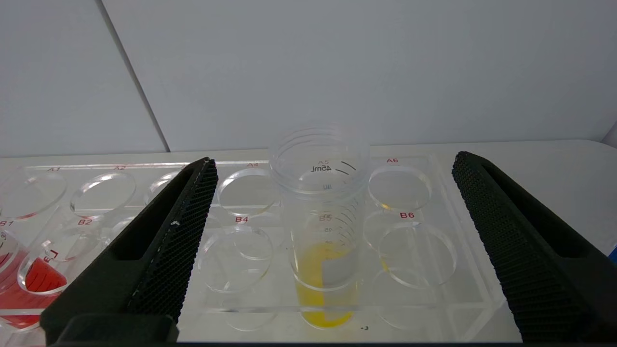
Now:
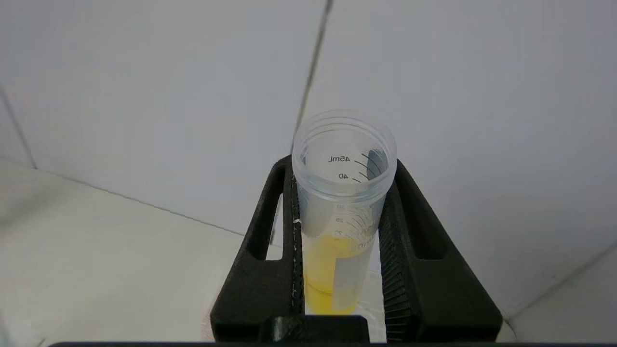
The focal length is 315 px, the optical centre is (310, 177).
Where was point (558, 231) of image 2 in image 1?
out of view
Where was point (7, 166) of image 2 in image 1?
out of view
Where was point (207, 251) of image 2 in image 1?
[43, 192]
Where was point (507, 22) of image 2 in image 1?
out of view
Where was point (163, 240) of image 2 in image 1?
out of view
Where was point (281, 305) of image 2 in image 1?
on the gripper
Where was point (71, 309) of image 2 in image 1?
out of view
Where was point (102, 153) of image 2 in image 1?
out of view
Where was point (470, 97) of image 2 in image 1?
out of view
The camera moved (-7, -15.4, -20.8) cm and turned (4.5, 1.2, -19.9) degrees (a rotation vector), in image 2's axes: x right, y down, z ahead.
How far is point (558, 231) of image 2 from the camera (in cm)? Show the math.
Match in image 1: out of view, so can't triangulate
Depth ≈ 37.4 cm
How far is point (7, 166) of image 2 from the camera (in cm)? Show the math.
Match in image 1: out of view, so can't triangulate
Depth ≈ 49.6 cm
